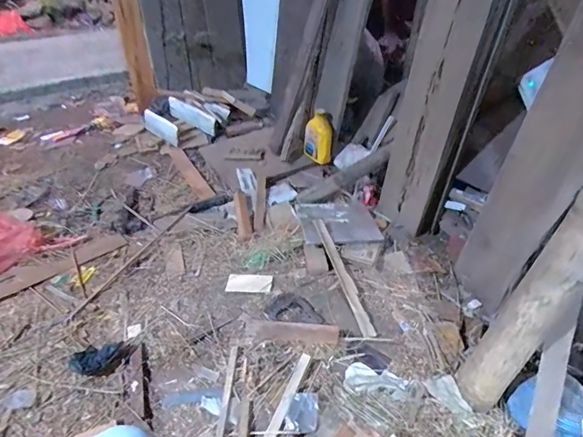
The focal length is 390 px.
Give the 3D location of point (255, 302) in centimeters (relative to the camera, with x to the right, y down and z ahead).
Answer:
(-9.4, 21.7, 100.7)

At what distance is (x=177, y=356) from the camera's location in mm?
905

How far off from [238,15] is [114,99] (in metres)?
0.76

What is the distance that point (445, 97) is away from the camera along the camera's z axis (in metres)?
1.01

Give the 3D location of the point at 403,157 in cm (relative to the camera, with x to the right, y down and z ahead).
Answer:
(33.3, -18.1, 116.1)

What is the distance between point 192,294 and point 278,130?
771mm

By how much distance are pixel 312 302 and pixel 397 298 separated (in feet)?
0.72

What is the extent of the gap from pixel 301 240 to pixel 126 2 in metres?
1.51

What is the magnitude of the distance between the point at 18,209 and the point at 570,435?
5.034ft

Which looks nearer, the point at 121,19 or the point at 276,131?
the point at 276,131

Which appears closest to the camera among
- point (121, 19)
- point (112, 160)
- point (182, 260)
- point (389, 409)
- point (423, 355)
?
point (389, 409)

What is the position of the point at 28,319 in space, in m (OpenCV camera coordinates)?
(-0.639, 0.245, 0.948)

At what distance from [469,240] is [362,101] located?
716mm

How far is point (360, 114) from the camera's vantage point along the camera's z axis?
149.7 centimetres

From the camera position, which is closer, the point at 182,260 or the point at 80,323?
the point at 80,323

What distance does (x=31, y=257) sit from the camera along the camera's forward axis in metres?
1.07

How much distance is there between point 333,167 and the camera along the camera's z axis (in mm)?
1472

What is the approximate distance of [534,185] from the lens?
0.84m

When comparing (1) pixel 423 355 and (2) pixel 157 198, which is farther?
(2) pixel 157 198

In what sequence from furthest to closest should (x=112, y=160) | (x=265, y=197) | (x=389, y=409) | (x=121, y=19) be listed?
(x=121, y=19) > (x=112, y=160) > (x=265, y=197) > (x=389, y=409)

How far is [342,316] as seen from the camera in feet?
3.19

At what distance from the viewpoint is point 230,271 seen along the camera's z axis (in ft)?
3.59

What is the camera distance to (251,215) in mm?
1258
